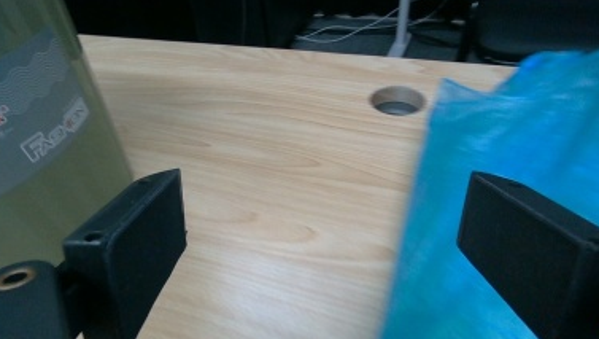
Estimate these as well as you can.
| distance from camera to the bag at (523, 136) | 0.253 metres |
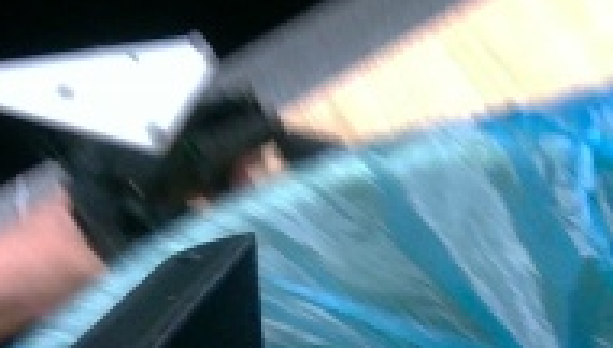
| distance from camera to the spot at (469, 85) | 0.423 metres |
